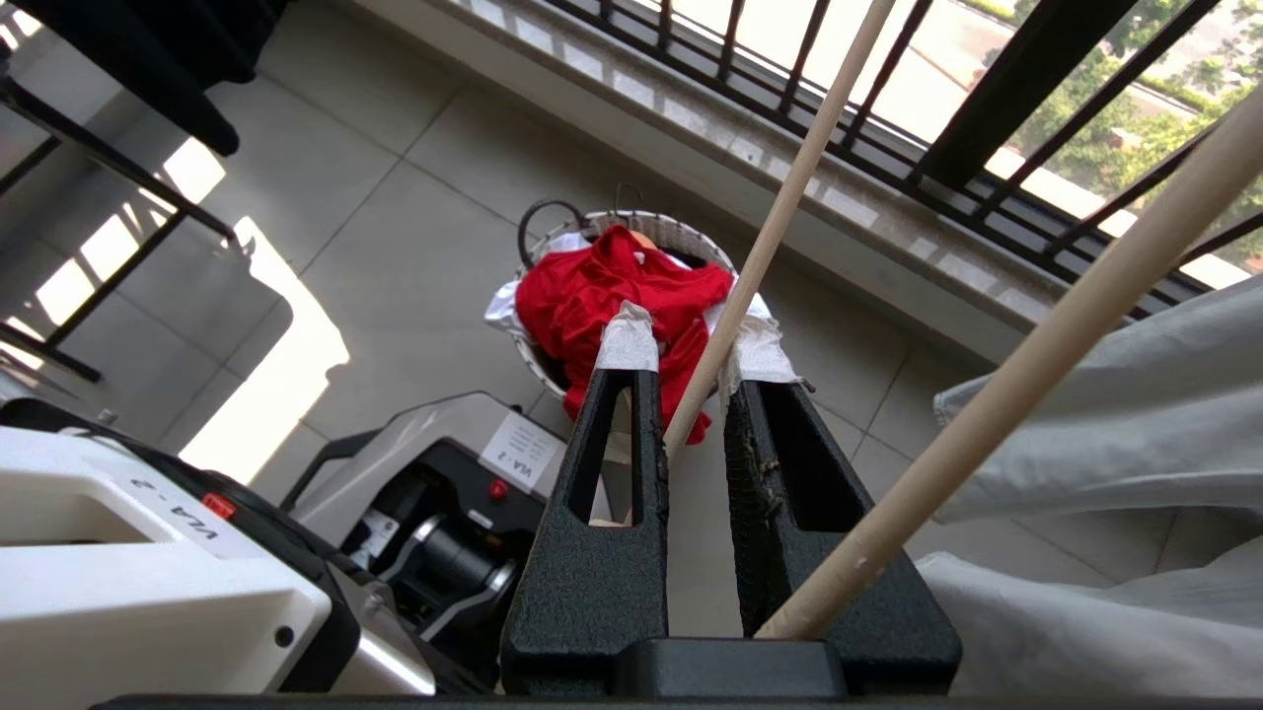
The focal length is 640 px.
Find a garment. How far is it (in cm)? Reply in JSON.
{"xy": [576, 287], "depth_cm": 97.3}
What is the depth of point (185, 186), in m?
1.45
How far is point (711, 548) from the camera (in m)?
1.21
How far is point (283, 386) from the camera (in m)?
1.33
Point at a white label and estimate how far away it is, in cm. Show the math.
Location: (519, 452)
Opposite edges: (495, 434), (545, 468)
Size in pixels = √((545 − 495)² + (468 − 434)²) = 60 px
True size ≈ 10.0 cm
Distance = focal length × true size / size in pixels = 640 × 10.0 / 60 = 106.7 cm
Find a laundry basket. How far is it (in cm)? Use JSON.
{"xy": [668, 233], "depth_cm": 106.8}
